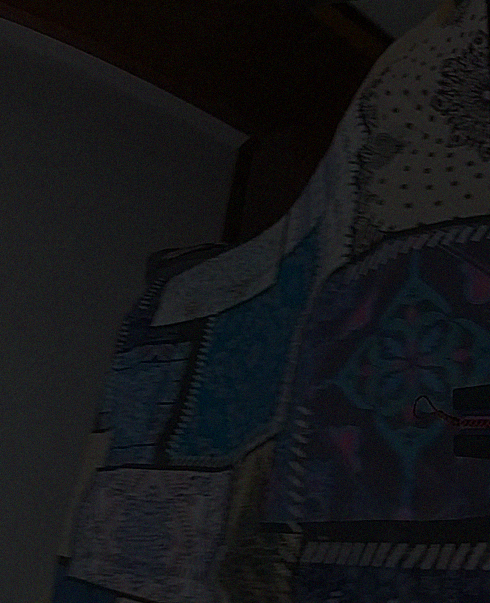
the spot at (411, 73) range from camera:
41 cm
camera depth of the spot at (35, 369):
145 cm
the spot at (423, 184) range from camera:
37 cm
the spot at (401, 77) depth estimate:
42 cm
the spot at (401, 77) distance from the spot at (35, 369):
132 cm
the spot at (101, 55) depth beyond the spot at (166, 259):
32 cm
